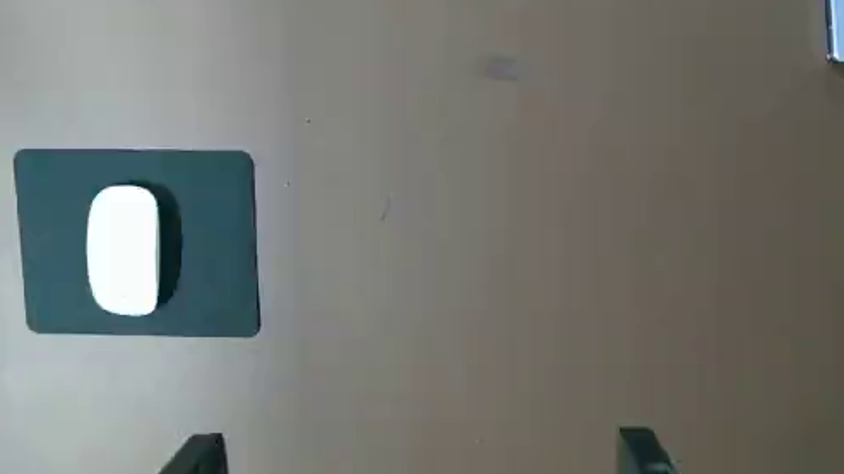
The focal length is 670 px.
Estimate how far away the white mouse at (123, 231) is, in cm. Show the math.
Physical size: about 11.0 cm
Edges: (123, 185), (123, 314)
Size in pixels = 314 - 185 = 129 px
Distance = focal length * physical size / size in pixels = 670 * 11.0 / 129 = 57.1 cm
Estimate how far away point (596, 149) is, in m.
0.556
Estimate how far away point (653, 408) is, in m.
0.585
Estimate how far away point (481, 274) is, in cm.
57.1
